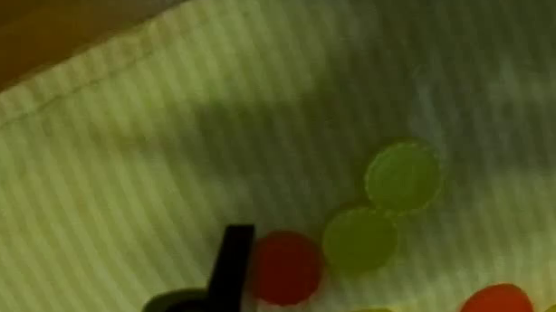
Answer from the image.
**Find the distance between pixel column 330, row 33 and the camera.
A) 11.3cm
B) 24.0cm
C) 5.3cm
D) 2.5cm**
B) 24.0cm

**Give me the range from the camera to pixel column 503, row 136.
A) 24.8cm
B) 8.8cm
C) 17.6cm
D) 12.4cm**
A) 24.8cm

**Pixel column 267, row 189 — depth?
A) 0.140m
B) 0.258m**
B) 0.258m

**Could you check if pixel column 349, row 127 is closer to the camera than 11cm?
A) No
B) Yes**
A) No

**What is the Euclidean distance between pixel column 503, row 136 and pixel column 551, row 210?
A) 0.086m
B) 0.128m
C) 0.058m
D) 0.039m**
D) 0.039m

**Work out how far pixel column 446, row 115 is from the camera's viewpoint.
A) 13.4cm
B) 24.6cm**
B) 24.6cm

